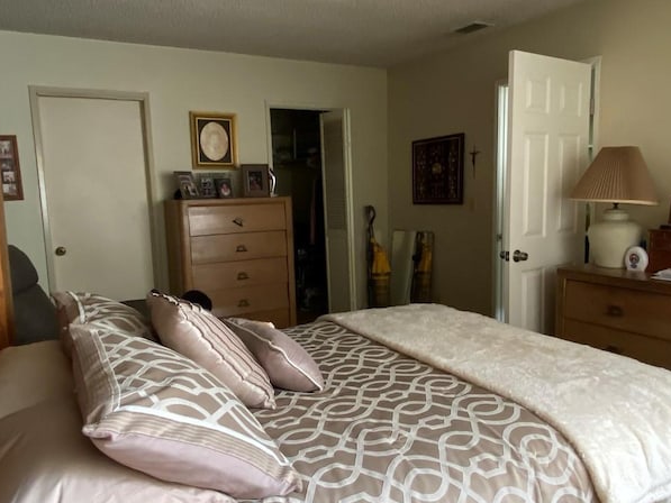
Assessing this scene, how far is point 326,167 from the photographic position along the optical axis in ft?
15.8

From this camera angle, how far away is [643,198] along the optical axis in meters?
2.54

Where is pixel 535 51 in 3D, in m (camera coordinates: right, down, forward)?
(1.32, -1.32, 3.36)

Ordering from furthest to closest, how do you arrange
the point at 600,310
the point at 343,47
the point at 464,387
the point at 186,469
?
1. the point at 343,47
2. the point at 600,310
3. the point at 464,387
4. the point at 186,469

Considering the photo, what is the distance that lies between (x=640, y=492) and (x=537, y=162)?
2.01 metres

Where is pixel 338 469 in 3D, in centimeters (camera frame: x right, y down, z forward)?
(1, 46, 108)

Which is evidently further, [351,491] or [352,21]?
[352,21]

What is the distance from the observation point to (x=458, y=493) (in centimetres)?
105

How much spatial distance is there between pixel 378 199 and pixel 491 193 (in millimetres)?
1348

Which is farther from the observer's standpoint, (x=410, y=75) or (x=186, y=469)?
(x=410, y=75)

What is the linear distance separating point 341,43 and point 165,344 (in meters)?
3.16

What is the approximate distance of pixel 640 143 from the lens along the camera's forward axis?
2798 millimetres

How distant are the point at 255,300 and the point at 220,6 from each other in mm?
2034

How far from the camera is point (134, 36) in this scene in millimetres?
3605

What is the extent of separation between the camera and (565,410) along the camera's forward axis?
4.25 ft

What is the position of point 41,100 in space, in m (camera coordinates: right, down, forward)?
(-2.03, -1.04, 3.57)

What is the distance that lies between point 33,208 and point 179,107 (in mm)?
1270

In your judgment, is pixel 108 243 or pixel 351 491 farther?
pixel 108 243

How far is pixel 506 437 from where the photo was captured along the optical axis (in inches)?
47.4

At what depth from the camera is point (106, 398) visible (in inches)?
35.8

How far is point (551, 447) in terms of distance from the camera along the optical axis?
1186mm

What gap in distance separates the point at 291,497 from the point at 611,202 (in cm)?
248

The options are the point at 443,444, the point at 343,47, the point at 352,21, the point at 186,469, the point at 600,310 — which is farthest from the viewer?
the point at 343,47
